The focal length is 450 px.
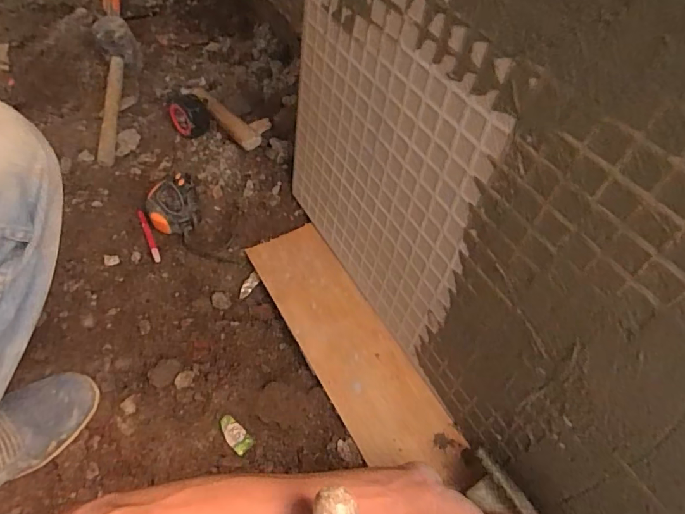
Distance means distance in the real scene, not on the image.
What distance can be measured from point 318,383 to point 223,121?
491 mm

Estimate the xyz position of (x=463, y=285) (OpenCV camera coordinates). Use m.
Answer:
(0.115, 0.027, 0.432)

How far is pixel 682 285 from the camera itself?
260 mm

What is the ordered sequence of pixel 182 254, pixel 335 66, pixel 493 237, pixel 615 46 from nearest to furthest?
pixel 615 46 → pixel 493 237 → pixel 335 66 → pixel 182 254

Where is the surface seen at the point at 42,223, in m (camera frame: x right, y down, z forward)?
(-0.252, -0.028, 0.380)

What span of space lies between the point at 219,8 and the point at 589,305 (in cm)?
109.2

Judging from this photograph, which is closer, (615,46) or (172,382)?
(615,46)

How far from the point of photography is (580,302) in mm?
324

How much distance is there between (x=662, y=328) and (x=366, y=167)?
1.078 ft

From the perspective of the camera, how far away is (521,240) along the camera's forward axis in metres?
0.35

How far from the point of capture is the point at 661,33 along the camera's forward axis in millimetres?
228

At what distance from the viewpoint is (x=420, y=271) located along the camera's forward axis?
489 millimetres

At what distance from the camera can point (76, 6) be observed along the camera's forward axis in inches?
43.31

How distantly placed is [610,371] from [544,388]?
0.07 m

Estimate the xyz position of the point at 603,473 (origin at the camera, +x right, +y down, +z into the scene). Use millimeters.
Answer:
(207, 171, 358)

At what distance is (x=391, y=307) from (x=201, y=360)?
26.2 centimetres

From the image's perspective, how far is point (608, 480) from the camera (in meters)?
0.36

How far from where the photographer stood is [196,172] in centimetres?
77.0

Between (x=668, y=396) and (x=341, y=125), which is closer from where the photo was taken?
(x=668, y=396)

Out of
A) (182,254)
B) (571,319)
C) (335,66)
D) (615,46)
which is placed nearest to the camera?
(615,46)

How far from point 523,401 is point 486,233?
6.18 inches

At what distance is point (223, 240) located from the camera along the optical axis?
715 millimetres

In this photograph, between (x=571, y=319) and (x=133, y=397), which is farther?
(x=133, y=397)
